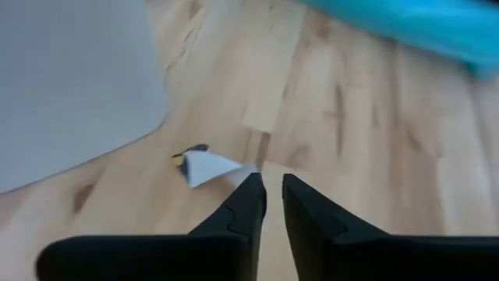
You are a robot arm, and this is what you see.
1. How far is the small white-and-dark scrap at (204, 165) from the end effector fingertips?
About 126 millimeters.
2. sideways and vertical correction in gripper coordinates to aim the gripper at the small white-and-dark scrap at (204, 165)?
52 millimeters to the left and 40 millimeters down.
